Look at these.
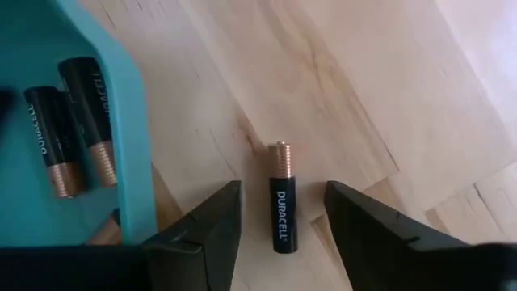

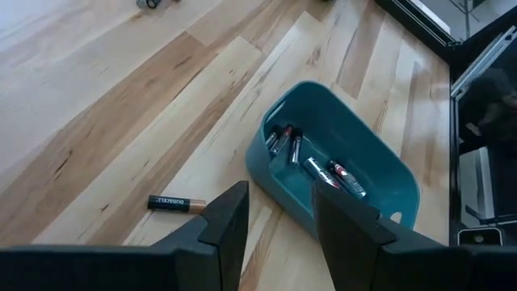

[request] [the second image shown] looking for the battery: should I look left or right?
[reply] right
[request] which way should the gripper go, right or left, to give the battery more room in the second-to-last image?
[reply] right
